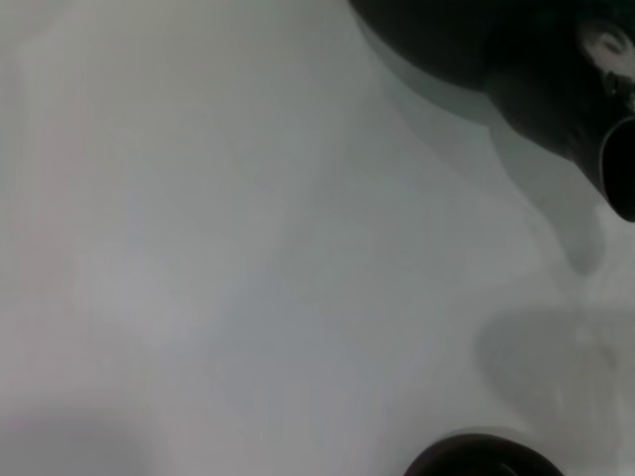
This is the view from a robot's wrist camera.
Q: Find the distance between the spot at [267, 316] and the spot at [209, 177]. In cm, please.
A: 4.8
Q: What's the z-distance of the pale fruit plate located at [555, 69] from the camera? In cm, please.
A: no pale fruit plate in view
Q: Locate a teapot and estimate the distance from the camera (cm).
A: [536, 59], 13.5 centimeters
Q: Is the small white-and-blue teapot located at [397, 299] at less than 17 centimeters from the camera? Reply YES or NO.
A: not visible
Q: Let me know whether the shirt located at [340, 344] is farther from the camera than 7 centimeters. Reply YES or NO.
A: shirt not visible
